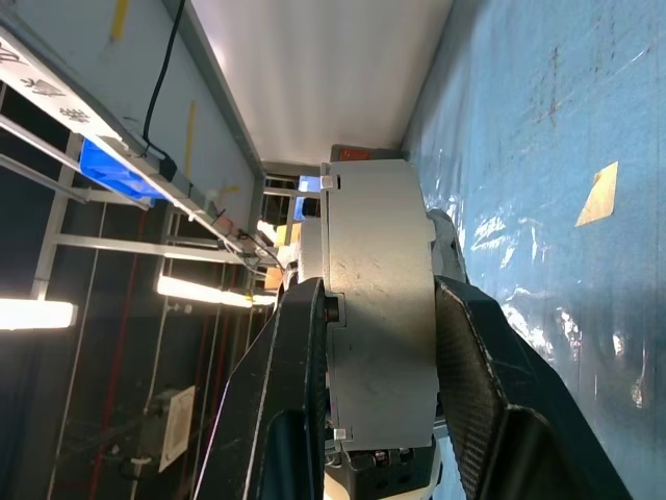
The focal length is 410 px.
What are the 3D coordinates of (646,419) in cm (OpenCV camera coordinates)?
(11.8, 6.2, 15.2)

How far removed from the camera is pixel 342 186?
4.11 inches

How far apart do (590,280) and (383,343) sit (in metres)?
0.153

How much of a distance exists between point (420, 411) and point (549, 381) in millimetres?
39

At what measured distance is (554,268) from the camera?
227 millimetres

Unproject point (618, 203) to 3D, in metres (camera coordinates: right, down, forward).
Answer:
(0.128, -0.021, 0.181)

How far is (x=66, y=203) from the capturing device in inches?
44.62

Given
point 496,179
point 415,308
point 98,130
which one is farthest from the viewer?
point 98,130

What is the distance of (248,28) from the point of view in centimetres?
78.5

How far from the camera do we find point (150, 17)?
506mm

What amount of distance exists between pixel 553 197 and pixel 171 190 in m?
0.551

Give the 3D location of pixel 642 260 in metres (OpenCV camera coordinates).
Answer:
(0.125, 0.004, 0.164)

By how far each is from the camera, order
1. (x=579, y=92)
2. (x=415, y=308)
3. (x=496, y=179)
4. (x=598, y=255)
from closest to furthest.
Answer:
1. (x=415, y=308)
2. (x=598, y=255)
3. (x=579, y=92)
4. (x=496, y=179)

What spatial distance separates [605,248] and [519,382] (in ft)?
0.520

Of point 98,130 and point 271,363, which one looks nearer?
point 271,363

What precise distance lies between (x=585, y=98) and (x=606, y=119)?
27 mm

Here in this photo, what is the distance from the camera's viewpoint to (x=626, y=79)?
0.187 m

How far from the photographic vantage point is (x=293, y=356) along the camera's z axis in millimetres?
68

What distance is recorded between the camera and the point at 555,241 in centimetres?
22.9

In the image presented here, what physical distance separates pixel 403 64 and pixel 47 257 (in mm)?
1038

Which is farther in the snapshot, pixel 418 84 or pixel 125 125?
pixel 418 84

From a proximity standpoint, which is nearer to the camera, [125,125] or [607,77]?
[607,77]

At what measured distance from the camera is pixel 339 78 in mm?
873
